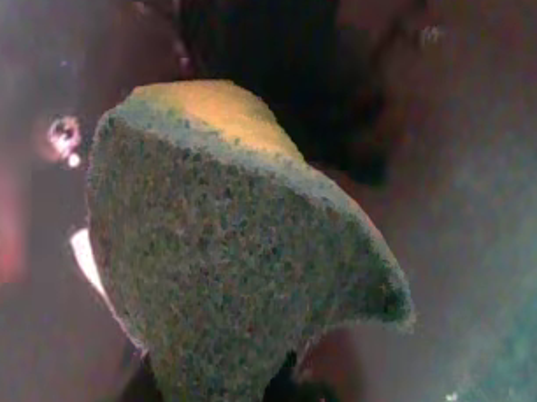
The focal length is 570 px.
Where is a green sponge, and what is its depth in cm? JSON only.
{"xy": [244, 258], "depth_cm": 7.5}
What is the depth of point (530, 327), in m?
0.113
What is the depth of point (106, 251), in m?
0.087
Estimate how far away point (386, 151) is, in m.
0.106
